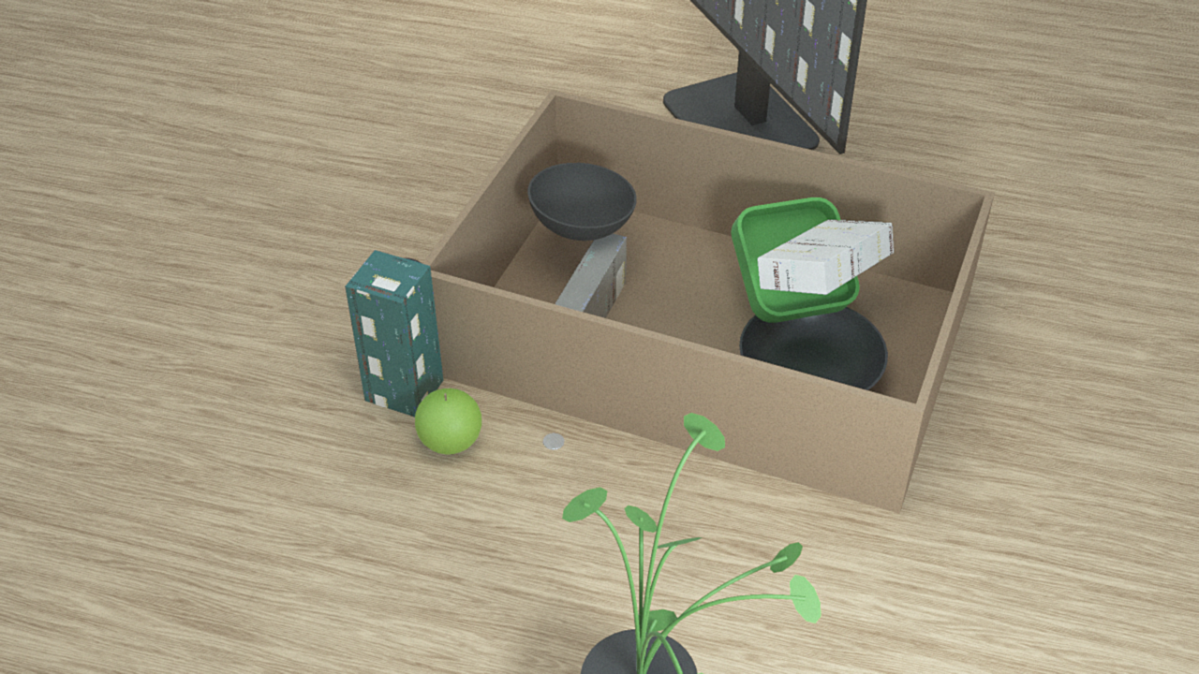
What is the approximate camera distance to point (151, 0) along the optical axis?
240.5 cm

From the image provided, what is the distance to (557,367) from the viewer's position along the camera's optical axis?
1.667m

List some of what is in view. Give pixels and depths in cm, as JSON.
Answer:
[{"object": "bowl", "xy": [582, 200], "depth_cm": 186.9}, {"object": "monitor", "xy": [785, 58], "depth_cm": 194.6}]

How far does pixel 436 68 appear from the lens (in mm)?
2255

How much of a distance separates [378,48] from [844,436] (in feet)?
3.709

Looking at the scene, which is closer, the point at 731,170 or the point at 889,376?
the point at 889,376

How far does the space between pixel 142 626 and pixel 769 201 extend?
94.6 centimetres

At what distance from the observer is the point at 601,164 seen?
6.419 ft

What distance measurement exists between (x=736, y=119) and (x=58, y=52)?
3.620ft

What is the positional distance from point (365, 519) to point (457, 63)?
92.5cm

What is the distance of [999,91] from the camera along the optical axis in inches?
86.85

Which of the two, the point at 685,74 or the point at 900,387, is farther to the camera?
the point at 685,74

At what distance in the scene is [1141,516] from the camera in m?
1.606

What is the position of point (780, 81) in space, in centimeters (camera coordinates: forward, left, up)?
(197.9, -25.4, 35.8)

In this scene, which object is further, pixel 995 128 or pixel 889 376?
pixel 995 128

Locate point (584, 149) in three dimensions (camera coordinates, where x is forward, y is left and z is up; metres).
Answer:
(1.950, 0.020, 0.259)

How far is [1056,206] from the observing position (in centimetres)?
200.3

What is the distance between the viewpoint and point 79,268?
6.280 feet
